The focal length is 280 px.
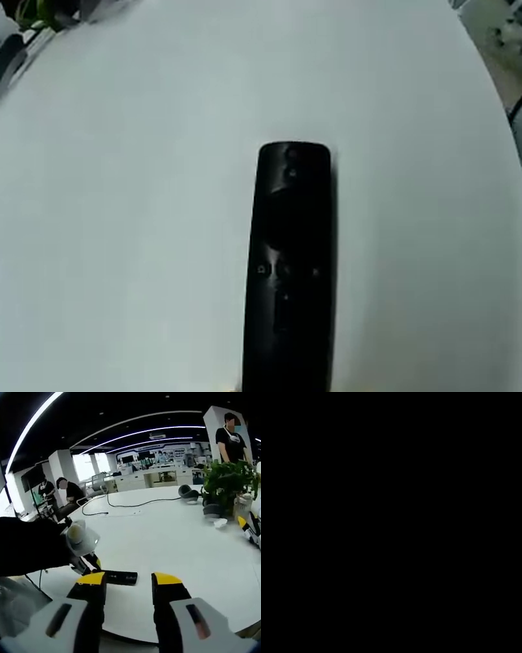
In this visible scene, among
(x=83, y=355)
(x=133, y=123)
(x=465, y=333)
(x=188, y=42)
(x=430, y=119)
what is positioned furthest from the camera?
(x=188, y=42)

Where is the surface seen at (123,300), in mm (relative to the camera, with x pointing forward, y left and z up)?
(133, 79, -54)

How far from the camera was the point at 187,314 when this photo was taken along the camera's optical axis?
12.5 cm

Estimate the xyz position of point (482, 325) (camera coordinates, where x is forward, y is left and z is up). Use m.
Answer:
(0.101, -0.122, -0.063)

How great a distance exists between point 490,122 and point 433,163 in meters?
0.08

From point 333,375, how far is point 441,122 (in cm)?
17.2

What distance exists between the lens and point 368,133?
0.15m

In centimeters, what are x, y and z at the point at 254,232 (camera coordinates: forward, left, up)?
(11.4, 0.3, -1.5)

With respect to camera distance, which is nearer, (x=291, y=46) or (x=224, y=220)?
(x=224, y=220)

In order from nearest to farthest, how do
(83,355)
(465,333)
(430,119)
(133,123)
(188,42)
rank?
(465,333)
(83,355)
(430,119)
(133,123)
(188,42)

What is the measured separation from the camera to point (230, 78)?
0.19m

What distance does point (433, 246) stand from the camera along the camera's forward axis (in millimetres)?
123

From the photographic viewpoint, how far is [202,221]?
0.14 metres

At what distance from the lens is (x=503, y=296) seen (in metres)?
0.10

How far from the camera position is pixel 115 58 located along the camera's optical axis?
0.23m

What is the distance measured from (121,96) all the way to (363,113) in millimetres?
187

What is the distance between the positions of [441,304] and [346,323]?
0.05m

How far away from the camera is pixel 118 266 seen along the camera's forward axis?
0.462 ft

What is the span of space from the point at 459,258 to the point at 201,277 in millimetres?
140

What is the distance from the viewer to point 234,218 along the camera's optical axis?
0.14m

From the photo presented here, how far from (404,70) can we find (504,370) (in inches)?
8.61

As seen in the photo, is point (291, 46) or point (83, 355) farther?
point (291, 46)

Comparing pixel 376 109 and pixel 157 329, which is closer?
pixel 157 329
